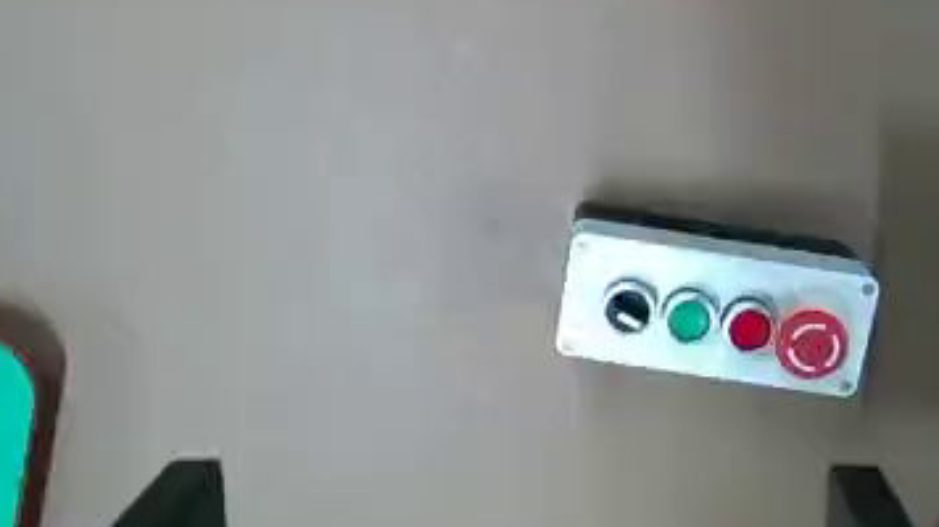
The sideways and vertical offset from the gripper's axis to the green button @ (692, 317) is 0.058 meters right and 0.090 meters down.
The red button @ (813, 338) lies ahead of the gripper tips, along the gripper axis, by 0.379 meters.
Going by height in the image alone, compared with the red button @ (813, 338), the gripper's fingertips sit lower.
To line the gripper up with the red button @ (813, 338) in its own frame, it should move 0.122 meters right and 0.098 meters down.
